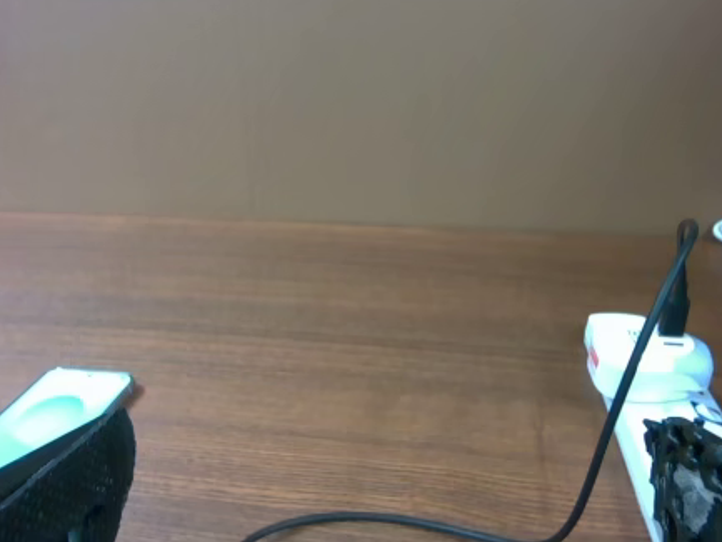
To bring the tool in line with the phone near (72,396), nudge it left.
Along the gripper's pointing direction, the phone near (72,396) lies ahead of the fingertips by 22 cm.
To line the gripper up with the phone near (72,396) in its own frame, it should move 22 cm to the left and 17 cm down.
